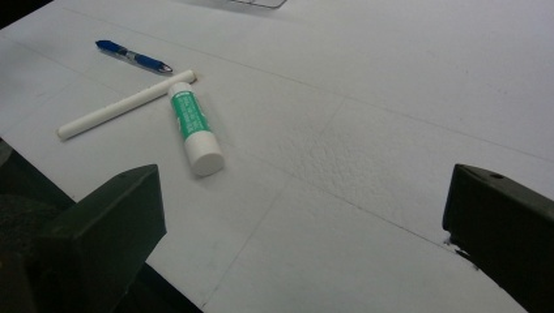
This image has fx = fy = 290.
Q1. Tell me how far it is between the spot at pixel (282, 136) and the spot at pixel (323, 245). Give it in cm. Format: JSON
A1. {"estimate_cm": 9.7}

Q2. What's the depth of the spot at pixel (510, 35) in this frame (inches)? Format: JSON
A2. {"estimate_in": 10.5}

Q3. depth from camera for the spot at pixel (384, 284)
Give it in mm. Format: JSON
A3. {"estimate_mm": 167}

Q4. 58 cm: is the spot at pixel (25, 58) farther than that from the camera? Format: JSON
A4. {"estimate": false}

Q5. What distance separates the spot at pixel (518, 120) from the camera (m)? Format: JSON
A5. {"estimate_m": 0.215}

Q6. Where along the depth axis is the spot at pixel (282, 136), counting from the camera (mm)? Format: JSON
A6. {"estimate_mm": 241}

